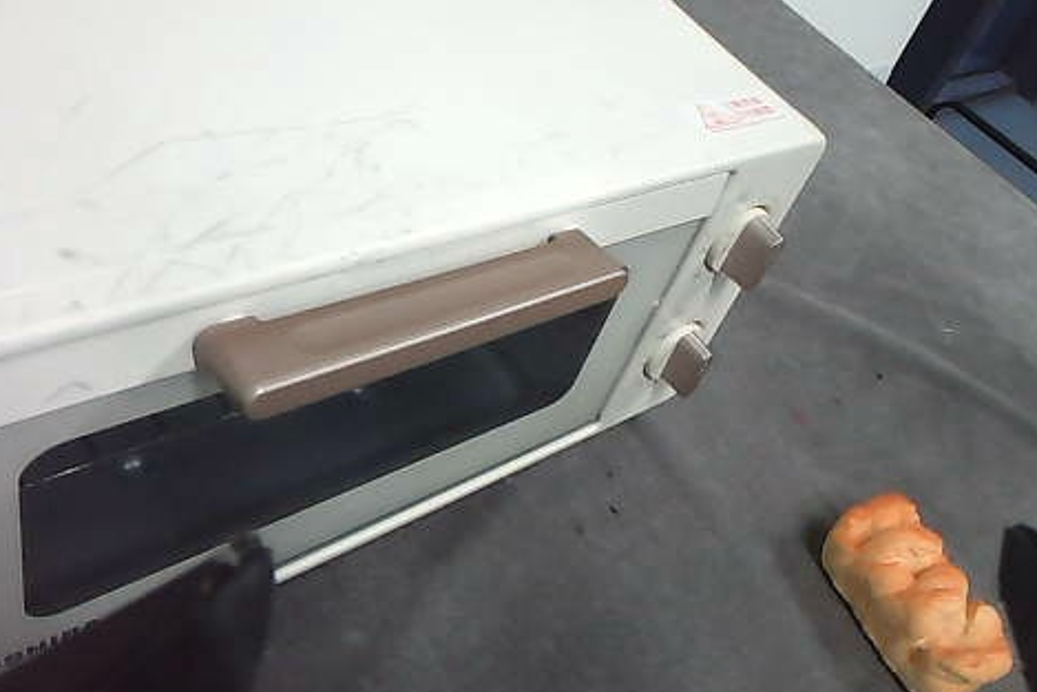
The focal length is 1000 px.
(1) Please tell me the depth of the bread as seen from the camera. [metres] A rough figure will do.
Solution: Around 0.49 metres.
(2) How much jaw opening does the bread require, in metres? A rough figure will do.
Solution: Around 0.06 metres.
